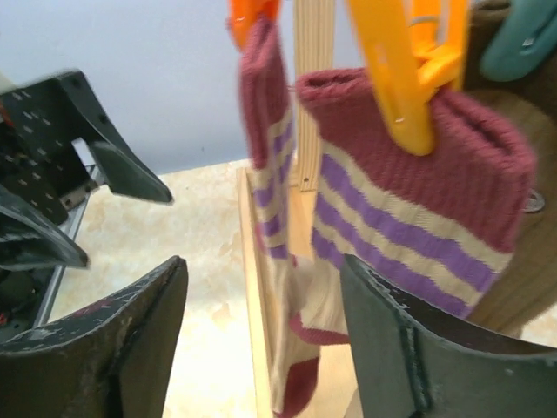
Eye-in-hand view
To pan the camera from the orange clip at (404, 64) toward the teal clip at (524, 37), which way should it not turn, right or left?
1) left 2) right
1
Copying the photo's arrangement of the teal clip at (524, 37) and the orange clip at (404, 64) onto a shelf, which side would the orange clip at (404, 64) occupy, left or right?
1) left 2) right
1
